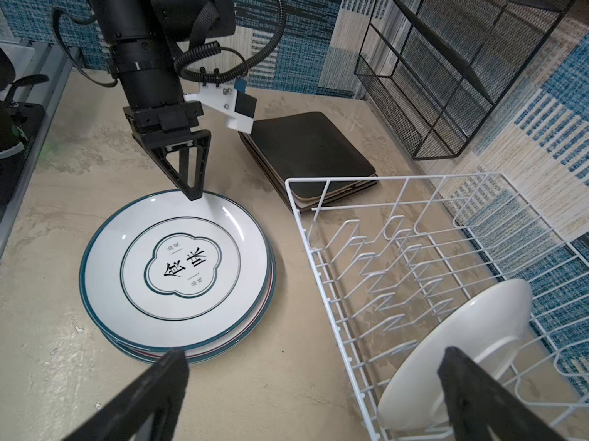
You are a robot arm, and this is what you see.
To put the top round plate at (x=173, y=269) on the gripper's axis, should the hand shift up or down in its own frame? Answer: down
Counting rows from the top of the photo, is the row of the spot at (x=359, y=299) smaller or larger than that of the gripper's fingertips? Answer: smaller
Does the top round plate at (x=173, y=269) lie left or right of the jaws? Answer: left
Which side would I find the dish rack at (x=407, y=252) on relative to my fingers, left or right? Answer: right
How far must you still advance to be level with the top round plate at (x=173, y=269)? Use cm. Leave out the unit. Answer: 21
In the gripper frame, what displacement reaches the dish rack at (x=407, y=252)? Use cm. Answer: right by 17, then down by 17, then forward by 33
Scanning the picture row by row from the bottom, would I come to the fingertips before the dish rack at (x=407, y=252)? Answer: yes
